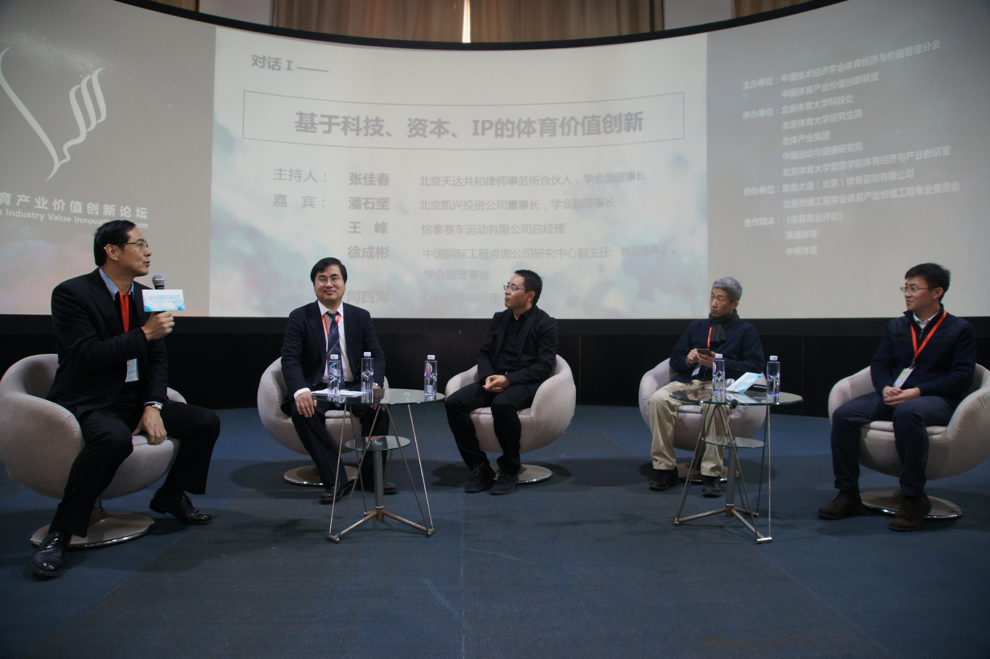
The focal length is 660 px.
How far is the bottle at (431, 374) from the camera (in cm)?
296.9
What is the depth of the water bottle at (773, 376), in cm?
298.9
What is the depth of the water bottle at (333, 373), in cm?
293.8
